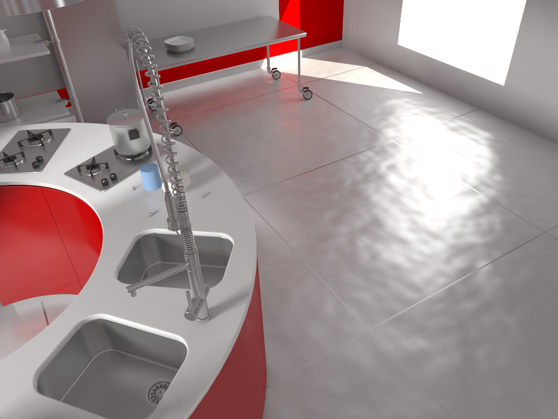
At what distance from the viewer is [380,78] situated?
5.36 metres

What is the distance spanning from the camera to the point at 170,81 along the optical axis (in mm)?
5252

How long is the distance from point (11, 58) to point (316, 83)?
2.96 m

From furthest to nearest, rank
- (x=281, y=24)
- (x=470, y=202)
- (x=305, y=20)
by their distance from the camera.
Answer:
1. (x=305, y=20)
2. (x=281, y=24)
3. (x=470, y=202)

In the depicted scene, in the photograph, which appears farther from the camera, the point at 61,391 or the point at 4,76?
the point at 4,76

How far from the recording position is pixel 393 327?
265 centimetres

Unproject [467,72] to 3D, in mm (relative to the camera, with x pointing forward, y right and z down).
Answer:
(4678, 1822, -1321)

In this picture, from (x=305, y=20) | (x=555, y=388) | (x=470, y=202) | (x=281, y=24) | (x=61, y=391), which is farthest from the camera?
(x=305, y=20)

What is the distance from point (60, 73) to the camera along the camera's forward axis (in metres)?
4.35

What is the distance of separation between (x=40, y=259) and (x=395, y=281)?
2026mm

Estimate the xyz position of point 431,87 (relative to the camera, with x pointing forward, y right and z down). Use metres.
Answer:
(5.13, 1.62, -1.29)

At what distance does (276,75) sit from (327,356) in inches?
145

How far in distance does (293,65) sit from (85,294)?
15.1ft

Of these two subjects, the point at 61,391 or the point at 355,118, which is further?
the point at 355,118

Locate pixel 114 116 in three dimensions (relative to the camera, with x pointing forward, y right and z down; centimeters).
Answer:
(238, -81, -46)

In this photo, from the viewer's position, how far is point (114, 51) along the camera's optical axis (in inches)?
174

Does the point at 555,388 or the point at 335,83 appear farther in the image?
the point at 335,83

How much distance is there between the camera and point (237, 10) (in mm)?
4914

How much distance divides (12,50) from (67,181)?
2.07 metres

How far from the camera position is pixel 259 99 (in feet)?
16.6

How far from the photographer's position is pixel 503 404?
2.27 metres

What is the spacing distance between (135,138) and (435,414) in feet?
6.32

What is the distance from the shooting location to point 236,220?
2.02 metres
